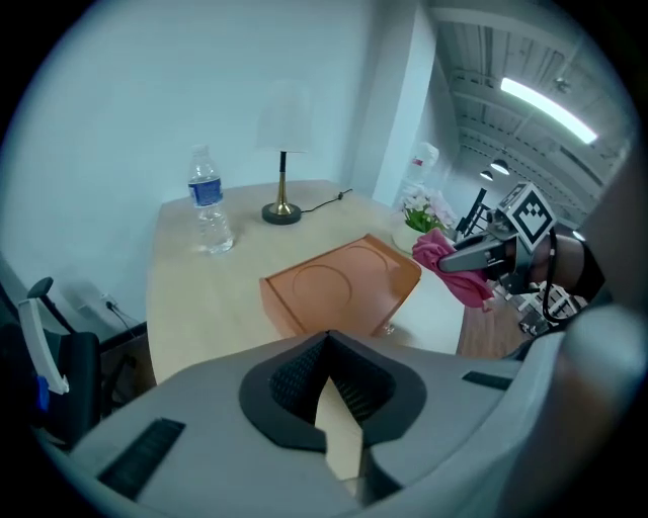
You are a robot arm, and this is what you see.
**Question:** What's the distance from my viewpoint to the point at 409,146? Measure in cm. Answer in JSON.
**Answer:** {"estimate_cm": 115.3}

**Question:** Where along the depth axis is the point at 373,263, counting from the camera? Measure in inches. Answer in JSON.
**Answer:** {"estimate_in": 10.3}

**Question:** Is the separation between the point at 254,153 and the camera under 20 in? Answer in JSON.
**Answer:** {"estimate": false}

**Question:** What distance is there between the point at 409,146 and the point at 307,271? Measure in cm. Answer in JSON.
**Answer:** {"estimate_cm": 163.5}

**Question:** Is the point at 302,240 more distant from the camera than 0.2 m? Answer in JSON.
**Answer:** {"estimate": true}

